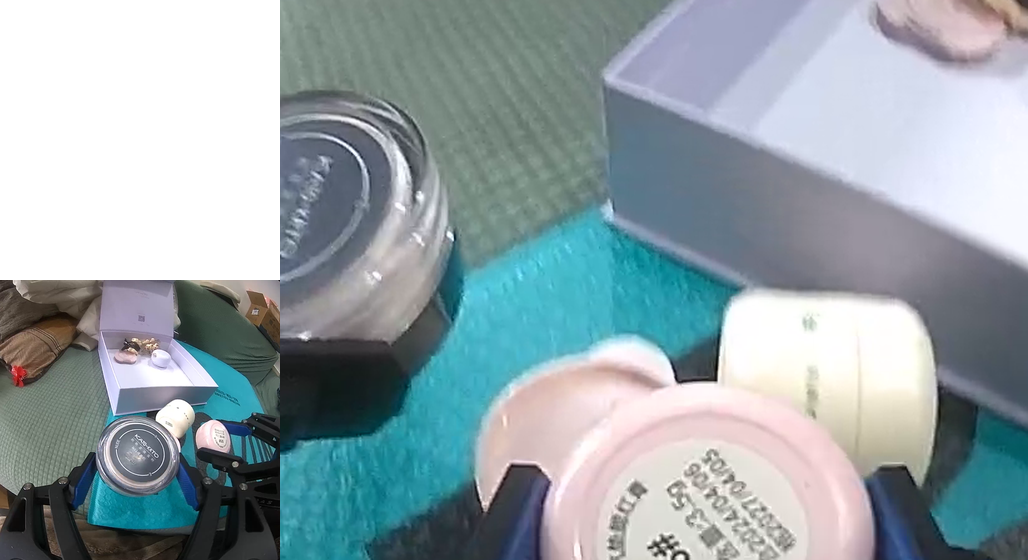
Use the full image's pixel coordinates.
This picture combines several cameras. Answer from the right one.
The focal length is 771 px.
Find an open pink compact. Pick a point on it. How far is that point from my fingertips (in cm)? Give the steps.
Where the fingertips would meet: pixel (710, 492), depth ≈ 12.9 cm
Open pink compact: pixel (545, 418), depth ≈ 18.5 cm
Forward = object depth − fingertip depth = 18.5 − 12.9 = 5.6 cm
Right of the fingertips ≈ -4.0 cm
Down from the fingertips ≈ -0.3 cm
Total distance = √(forward² + right² + down²) = √(5.6² + (-4.0)² + (-0.3)²) = 6.9 cm
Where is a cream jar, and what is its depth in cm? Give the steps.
Position in the image: (831, 374)
Edges: (718, 365), (939, 395)
Apparent size = √((939 − 718)² + (395 − 365)²) = 223 px
Real size ≈ 4.8 cm
Depth = focal length × real size / apparent size = 771 × 4.8 / 223 = 16.6 cm
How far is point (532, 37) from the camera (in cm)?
30.3
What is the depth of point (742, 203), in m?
0.200
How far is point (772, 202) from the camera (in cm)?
19.5
